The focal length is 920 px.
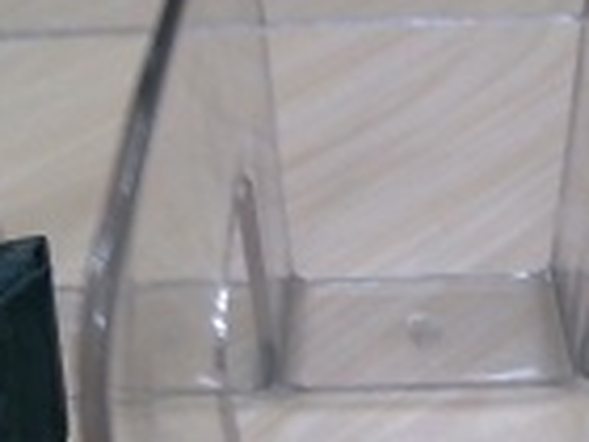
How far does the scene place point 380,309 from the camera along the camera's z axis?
0.261 meters

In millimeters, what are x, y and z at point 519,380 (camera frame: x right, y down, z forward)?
(61, 43, 242)

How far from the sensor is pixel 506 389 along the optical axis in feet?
0.776

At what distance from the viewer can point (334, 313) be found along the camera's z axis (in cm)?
26.3

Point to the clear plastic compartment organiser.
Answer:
(473,258)

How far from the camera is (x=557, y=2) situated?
20.8cm

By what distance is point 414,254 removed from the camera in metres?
0.276

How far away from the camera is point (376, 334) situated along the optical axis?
25.4 cm

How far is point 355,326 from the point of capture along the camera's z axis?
257mm

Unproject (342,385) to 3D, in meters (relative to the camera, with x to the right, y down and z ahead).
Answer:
(0.014, 0.044, 0.243)

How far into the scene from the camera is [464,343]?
250 millimetres
